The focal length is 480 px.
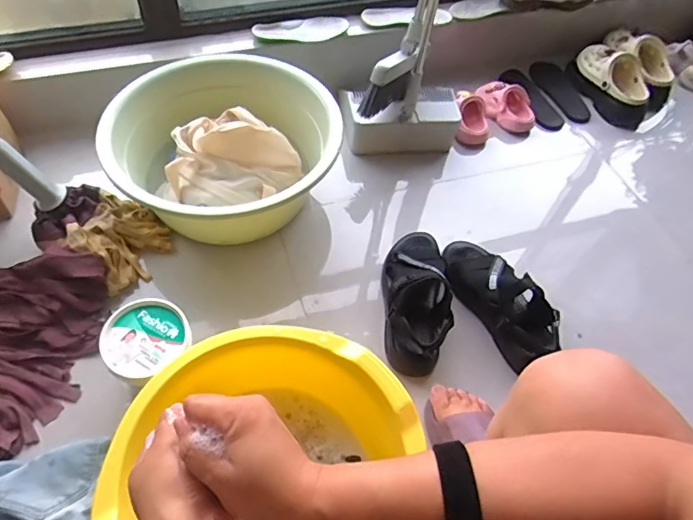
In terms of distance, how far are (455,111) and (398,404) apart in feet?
2.517

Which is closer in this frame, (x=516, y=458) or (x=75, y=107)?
(x=516, y=458)

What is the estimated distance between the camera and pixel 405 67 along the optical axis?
42.28 inches

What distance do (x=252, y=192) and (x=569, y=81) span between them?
1.011m

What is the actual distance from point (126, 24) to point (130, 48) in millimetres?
55

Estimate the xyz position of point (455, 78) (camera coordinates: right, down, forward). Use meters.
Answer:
(0.359, -0.609, 1.647)

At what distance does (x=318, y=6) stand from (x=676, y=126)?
4.373 ft

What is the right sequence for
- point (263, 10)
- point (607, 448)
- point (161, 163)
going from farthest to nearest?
point (263, 10) → point (161, 163) → point (607, 448)

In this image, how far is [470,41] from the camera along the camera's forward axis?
1503mm

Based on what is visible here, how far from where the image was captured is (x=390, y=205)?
4.456ft

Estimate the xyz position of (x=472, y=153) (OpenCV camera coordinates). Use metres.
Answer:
(0.319, -0.271, 1.260)

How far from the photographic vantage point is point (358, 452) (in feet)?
2.374

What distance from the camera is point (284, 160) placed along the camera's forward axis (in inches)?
37.90

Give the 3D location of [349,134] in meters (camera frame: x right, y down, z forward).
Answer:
(0.005, -0.314, 1.200)

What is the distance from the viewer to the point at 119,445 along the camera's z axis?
22.82 inches

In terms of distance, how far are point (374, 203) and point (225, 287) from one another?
20.40 inches

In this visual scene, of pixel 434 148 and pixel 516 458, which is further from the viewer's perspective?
pixel 434 148

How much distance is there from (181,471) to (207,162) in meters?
0.727

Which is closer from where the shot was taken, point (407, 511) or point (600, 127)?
point (407, 511)

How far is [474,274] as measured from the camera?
0.909m

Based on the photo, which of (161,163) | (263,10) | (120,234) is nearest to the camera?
(120,234)

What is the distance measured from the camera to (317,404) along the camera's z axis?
75.8 cm

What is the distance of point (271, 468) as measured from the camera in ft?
0.994
